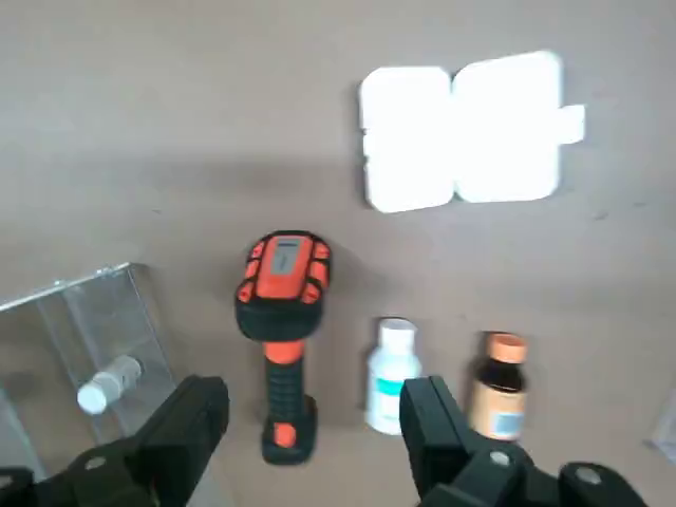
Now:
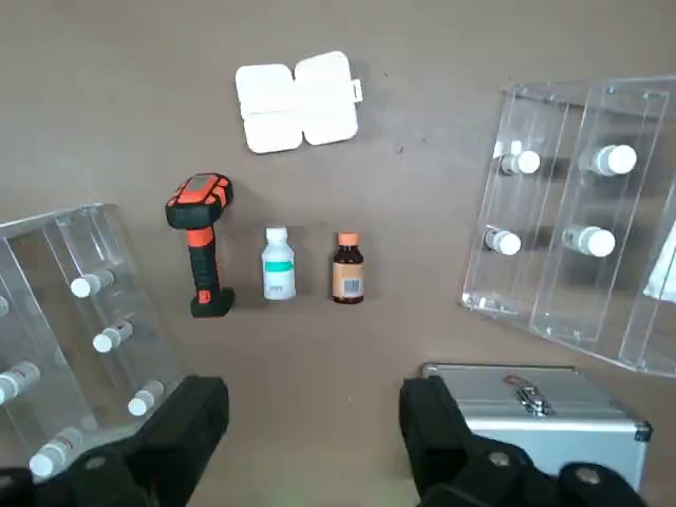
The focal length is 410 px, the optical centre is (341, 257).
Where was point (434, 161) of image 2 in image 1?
[656, 237]
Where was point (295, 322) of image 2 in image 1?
[401, 448]
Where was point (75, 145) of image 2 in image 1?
[91, 172]
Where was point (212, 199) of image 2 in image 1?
[312, 291]
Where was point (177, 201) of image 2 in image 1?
[256, 292]
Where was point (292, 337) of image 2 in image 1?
[394, 467]
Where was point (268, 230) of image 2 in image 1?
[385, 328]
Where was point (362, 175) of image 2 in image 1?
[537, 251]
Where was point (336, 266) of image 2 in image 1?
[482, 388]
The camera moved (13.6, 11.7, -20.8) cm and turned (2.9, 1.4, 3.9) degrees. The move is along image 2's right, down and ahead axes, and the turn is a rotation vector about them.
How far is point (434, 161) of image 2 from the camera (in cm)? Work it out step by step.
Match in image 1: (656, 237)
Lens distortion: small
Without the rotation = (656, 237) rotated by (-2.9, -1.4, -3.9) degrees = (638, 237)
Parallax in x = 638 - 434 = 204 px
Pixels from centre = 638 - 341 = 297 px
Depth = (focal length * move right - pixels from centre * move ahead) / parallax = (410 * 13.6 - 297 * (-20.8)) / 204 = (5576 - (-6177.6)) / 204 = 11753.6 / 204 = 57.6 cm
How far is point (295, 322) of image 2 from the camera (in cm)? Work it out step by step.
Match in image 1: (401, 448)
Lens distortion: small
Without the rotation = (401, 448) rotated by (-2.9, -1.4, -3.9) degrees = (406, 469)
Parallax in y = 469 - 322 = 147 px
Pixels from centre = 469 - 257 = 212 px
Depth = (focal length * move down - pixels from centre * move ahead) / parallax = (410 * 11.7 - 212 * (-20.8)) / 147 = (4797 - (-4409.6)) / 147 = 9206.6 / 147 = 62.6 cm
